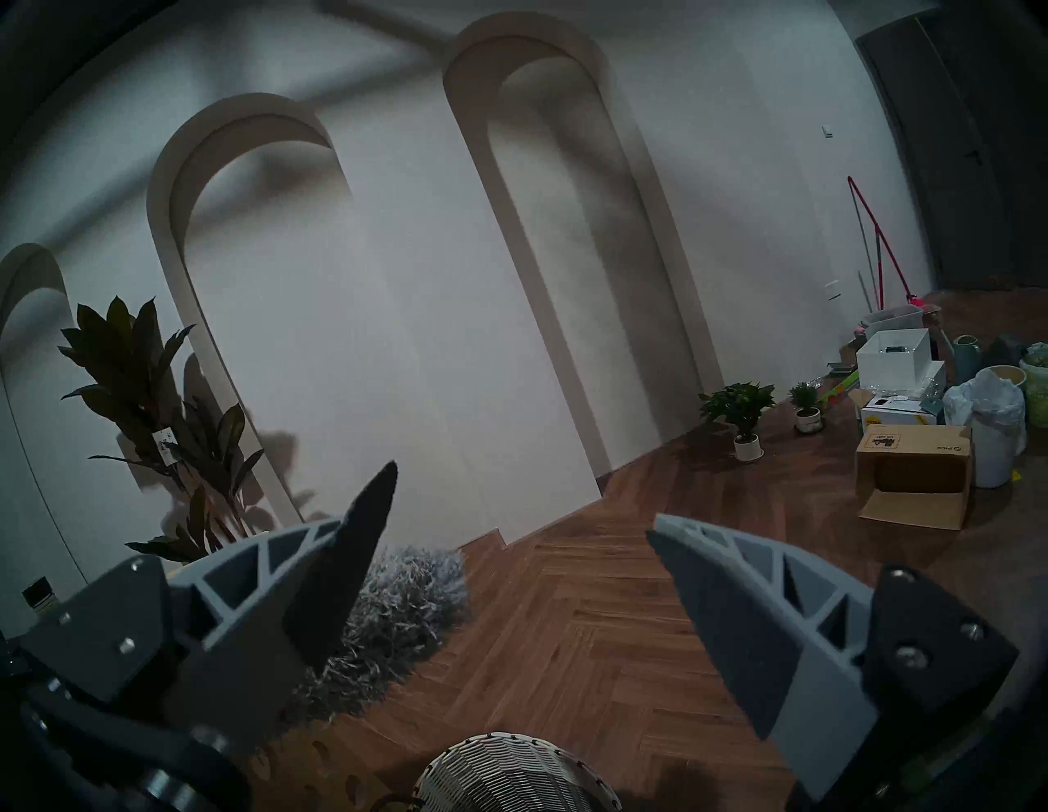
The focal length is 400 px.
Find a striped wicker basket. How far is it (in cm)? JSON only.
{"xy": [493, 771], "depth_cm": 58.0}
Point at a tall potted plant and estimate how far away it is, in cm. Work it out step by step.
Location: (740, 404)
Edge pixels: (736, 383), (741, 460)
Size in the image = √((741 - 736)² + (460 - 383)²) = 77 px
Actual size ≈ 34.1 cm
Depth = focal length · actual size / size in the image = 400 · 34.1 / 77 = 177.1 cm
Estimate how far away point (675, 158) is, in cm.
173.0
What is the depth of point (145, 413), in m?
1.222
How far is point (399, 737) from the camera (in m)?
0.965
